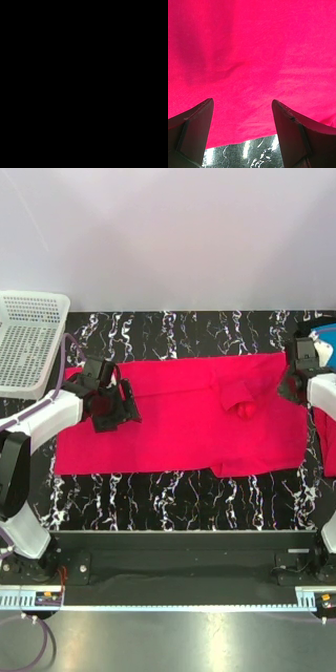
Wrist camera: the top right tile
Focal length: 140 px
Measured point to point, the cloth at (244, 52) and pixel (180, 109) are 10.9 centimeters apart.
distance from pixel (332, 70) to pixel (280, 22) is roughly 15.1 centimeters
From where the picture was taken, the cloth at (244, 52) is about 17.4 centimeters away.
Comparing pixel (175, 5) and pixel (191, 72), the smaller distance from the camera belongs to pixel (175, 5).
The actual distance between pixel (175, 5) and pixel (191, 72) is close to 6.8 centimeters.
